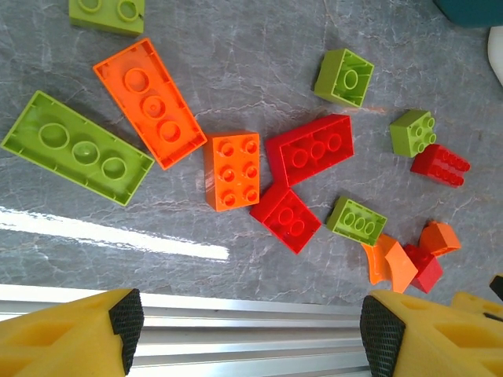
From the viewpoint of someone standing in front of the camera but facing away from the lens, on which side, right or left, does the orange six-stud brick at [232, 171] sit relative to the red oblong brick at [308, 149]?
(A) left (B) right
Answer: A
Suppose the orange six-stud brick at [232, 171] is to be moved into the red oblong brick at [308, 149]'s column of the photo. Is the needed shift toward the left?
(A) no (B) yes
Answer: A
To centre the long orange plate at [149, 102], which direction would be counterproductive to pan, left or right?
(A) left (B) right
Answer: B
